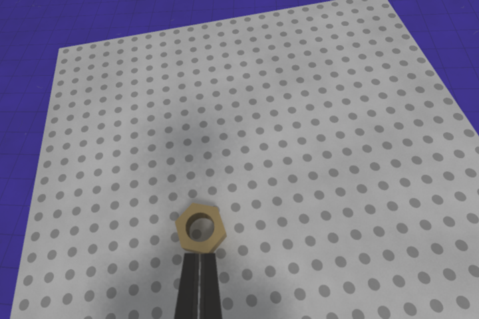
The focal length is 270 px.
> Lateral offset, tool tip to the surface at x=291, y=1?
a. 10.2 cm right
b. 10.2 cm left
a. 10.2 cm right
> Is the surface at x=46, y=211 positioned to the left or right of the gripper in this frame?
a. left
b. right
a. left
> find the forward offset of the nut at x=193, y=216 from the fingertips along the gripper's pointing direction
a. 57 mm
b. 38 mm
a. 57 mm
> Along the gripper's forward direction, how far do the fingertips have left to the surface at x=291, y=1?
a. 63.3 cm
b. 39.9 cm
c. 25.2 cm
c. 25.2 cm
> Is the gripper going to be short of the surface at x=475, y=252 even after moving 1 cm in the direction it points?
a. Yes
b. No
a. Yes
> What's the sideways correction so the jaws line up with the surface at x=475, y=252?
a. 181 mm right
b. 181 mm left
a. 181 mm right
